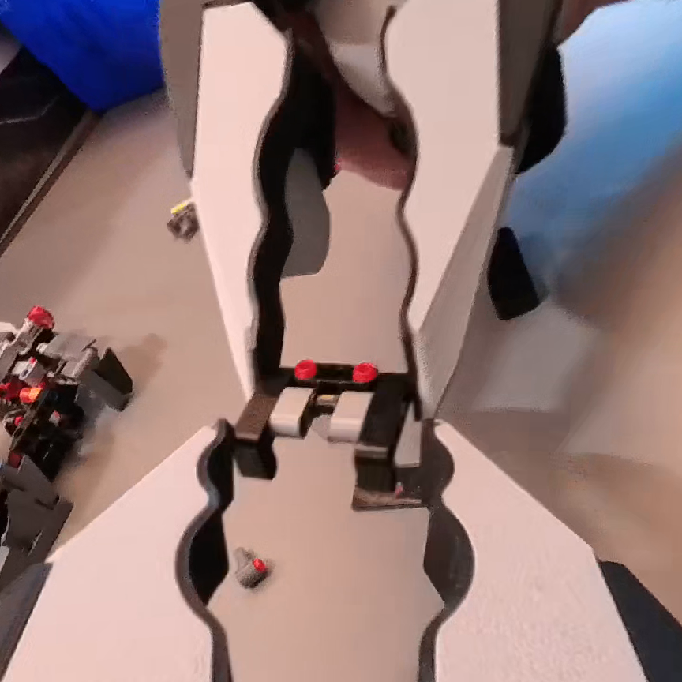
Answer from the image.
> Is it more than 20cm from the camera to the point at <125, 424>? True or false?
True.
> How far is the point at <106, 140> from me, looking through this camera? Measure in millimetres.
Roughly 562mm.
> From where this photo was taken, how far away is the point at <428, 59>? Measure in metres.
The camera is 0.163m from the point at <428, 59>.
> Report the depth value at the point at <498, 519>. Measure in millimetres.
97mm, roughly.
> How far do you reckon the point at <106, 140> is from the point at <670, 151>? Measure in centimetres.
44.1cm or so.
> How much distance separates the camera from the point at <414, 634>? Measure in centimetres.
17.5cm from the camera.
